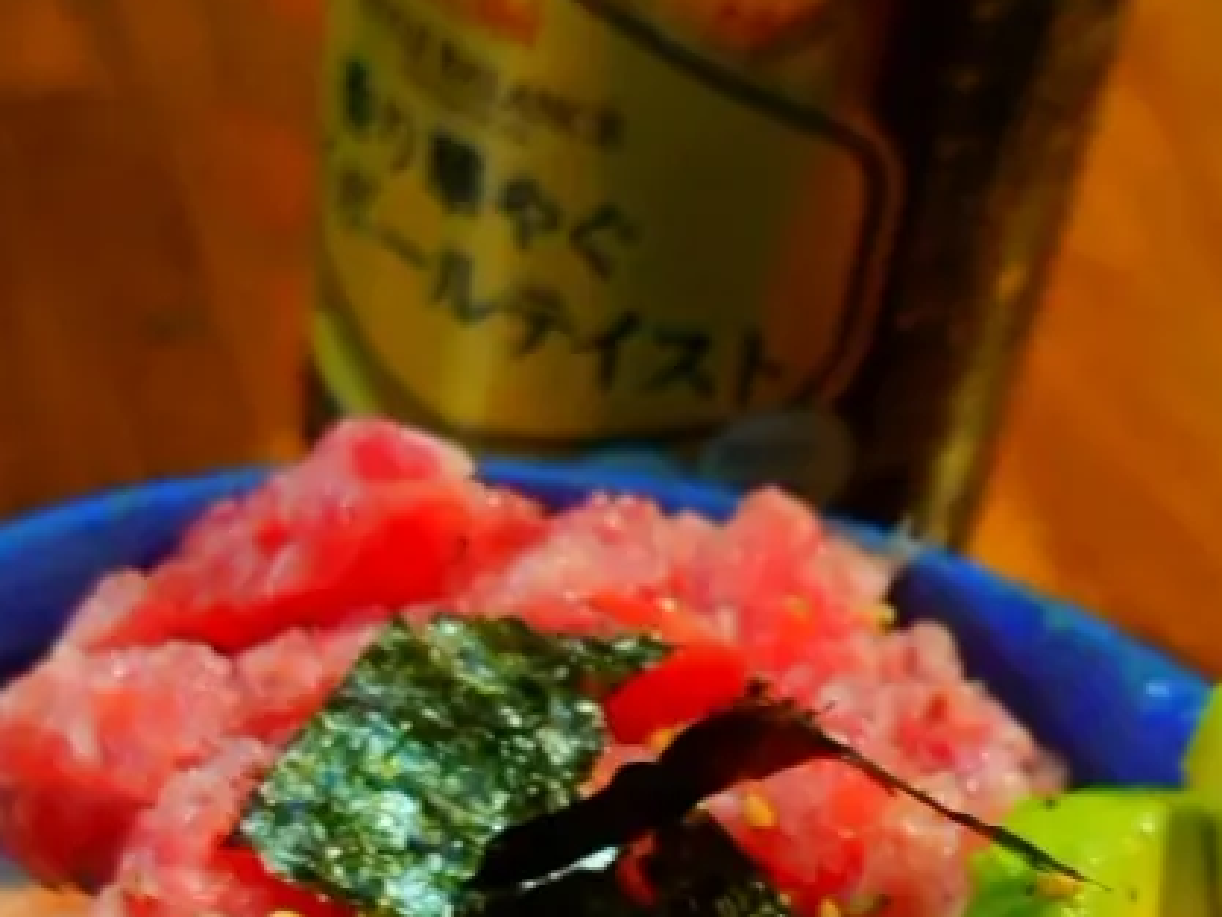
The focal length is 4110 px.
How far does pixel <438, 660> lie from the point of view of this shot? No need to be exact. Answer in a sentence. From the viewpoint of this photo, pixel <438, 660> is 12 inches away.
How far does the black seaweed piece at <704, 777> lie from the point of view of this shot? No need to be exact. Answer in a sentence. From the viewpoint of this photo, the black seaweed piece at <704, 777> is 12 inches away.
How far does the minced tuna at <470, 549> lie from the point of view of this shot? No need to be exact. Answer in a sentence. From the viewpoint of this photo, the minced tuna at <470, 549> is 13 inches away.
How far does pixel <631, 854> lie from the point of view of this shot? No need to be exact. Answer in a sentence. From the viewpoint of this photo, pixel <631, 854> is 12 inches away.
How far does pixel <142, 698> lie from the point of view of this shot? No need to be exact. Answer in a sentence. From the viewpoint of this photo, pixel <142, 698> is 13 inches away.
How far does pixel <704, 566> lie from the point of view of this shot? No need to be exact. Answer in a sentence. From the viewpoint of this photo, pixel <704, 566> is 13 inches away.
